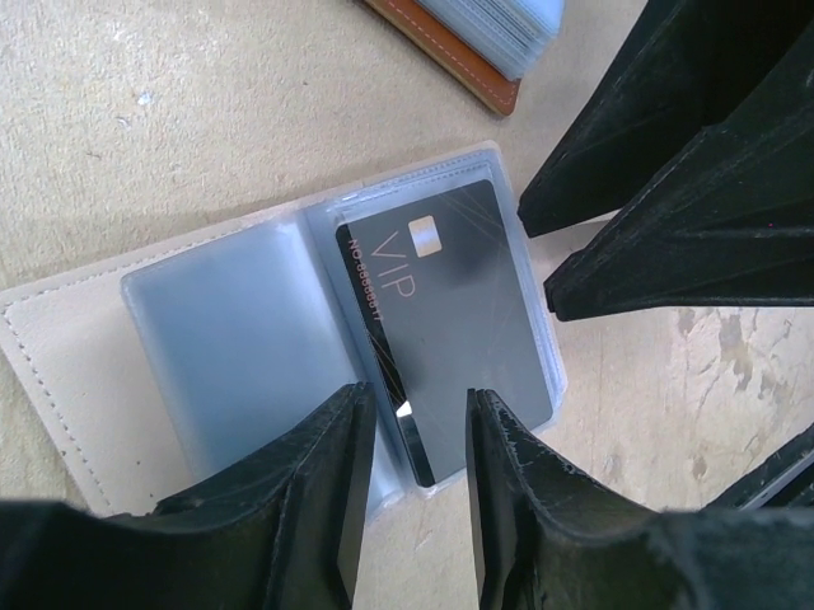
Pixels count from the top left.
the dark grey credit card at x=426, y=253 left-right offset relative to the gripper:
right 0.1 cm
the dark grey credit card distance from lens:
16.6 cm
